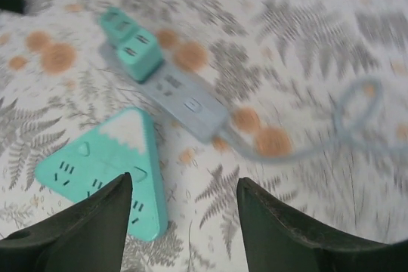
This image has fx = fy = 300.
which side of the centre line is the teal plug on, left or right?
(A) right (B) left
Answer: B
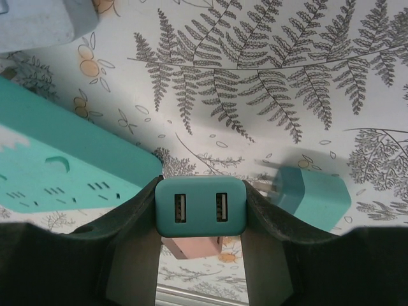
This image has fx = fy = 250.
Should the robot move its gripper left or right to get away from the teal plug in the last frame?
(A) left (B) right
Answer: A
